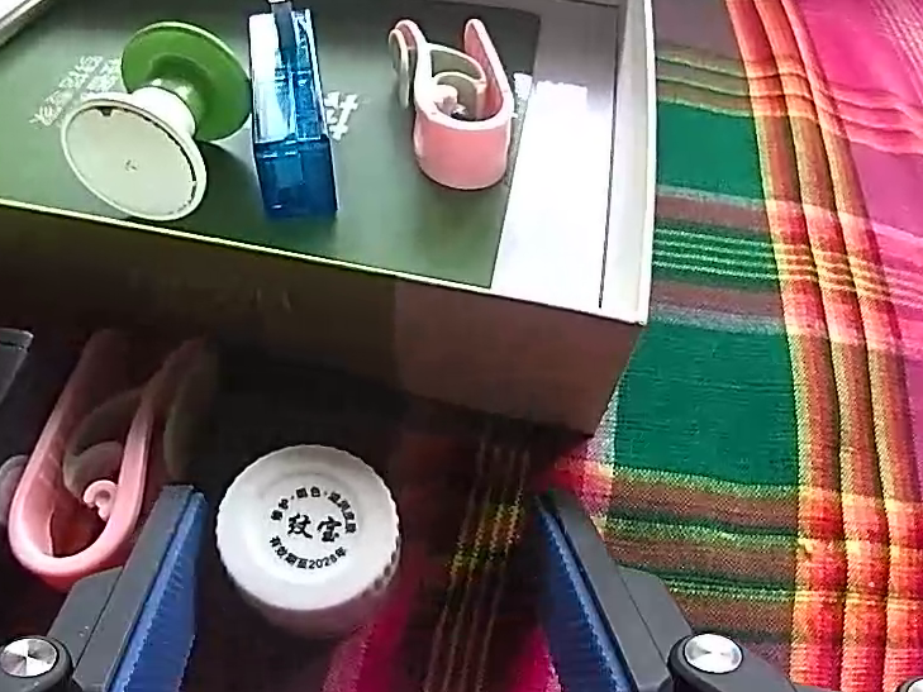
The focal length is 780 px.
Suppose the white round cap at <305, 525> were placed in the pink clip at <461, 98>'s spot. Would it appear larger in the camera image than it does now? no
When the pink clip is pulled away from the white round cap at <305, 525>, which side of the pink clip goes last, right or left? left
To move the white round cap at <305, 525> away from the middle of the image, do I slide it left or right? left
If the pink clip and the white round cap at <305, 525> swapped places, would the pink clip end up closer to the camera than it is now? yes
